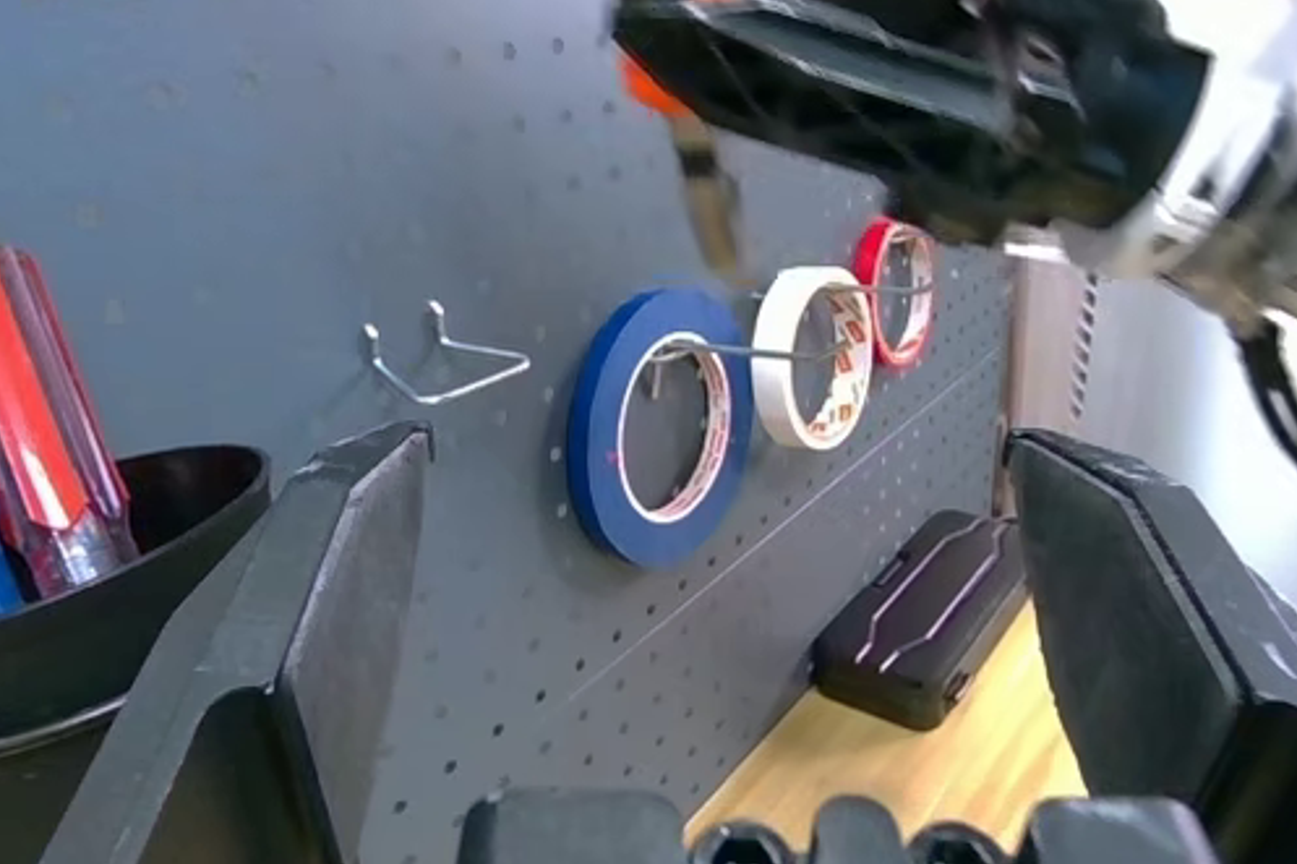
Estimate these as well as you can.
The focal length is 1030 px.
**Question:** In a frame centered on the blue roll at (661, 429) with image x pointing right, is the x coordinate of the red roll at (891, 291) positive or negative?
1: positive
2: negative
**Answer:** 1: positive

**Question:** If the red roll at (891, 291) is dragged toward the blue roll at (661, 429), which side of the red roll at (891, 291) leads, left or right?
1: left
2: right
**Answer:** 1: left

